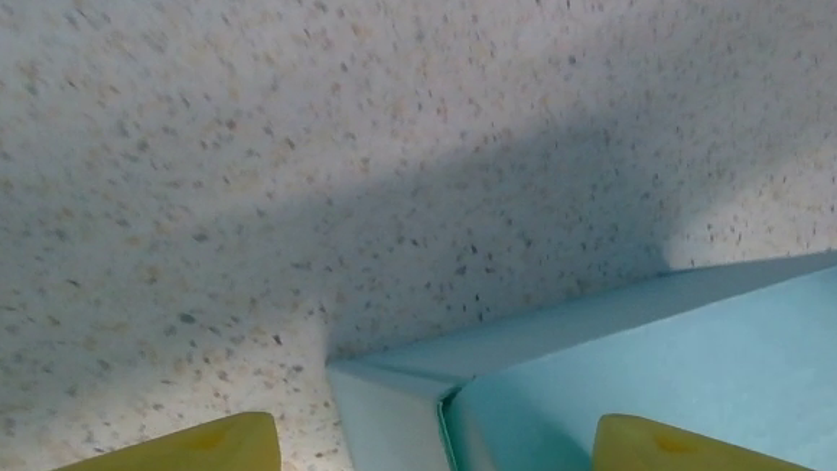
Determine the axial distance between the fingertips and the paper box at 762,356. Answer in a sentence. Projected onto the approach axis, the distance from the fingertips to the paper box at 762,356 comes to 3.0 centimetres.
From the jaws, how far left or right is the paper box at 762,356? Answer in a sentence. The off-center distance of the paper box at 762,356 from the gripper centerline is 7.1 centimetres to the right.
